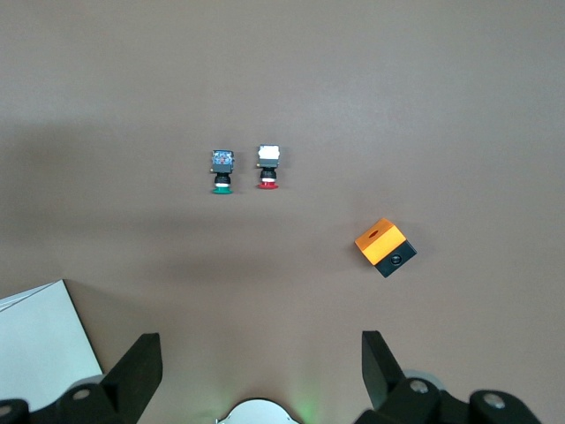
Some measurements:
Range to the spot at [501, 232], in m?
roughly 0.66 m

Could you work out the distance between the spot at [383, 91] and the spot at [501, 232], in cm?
roughly 36 cm

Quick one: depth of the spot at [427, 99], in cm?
roughly 62 cm

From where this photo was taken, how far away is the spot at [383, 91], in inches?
roughly 24 in

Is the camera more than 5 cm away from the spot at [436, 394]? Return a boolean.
true

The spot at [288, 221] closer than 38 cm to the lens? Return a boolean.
false

